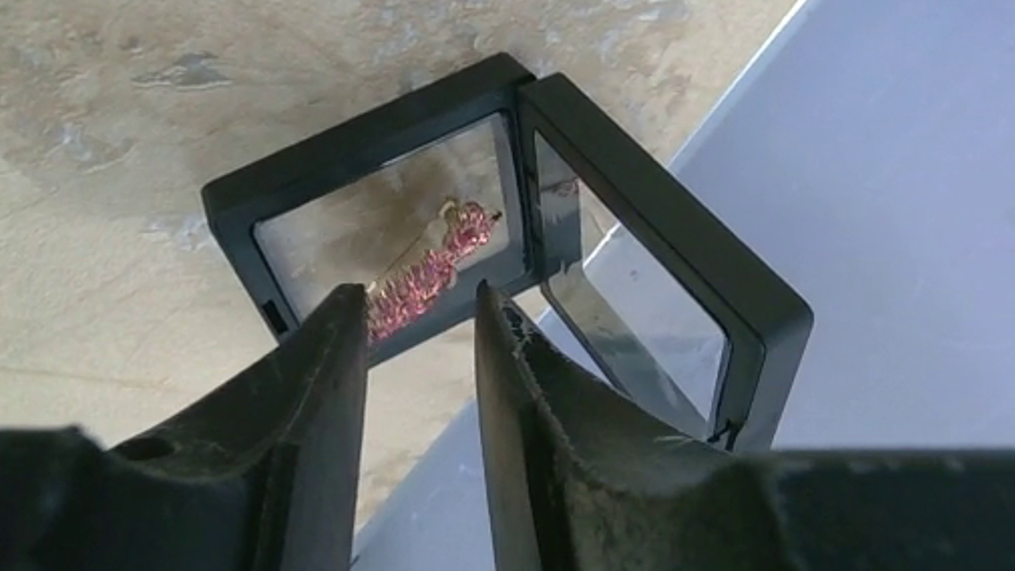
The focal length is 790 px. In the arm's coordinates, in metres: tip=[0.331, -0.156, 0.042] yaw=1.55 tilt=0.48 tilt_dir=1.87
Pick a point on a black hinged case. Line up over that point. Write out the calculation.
Black hinged case: pixel (362, 139)
Going straight down, the gripper lands at: (356, 200)
Offset right in the picture ≈ 0.001 m
Offset up in the picture ≈ 0.020 m
Picture right, in the arm's axes = (cos(yaw), sin(yaw)) = (cos(1.55), sin(1.55)) = (0.021, 1.000)
Picture up, in the arm's axes = (-sin(yaw), cos(yaw)) = (-1.000, 0.021)
Move = offset right × picture right + offset up × picture up = 0.001 × (0.021, 1.000) + 0.020 × (-1.000, 0.021) = (-0.020, 0.001) m
New position = tip + move = (0.331, -0.156) + (-0.020, 0.001) = (0.311, -0.155) m
Length of the move = √((-0.020)² + 0.001²) = 0.02002 m
Already lined up (within 0.02 m)? 0.02002 ≥ 0.02, so no
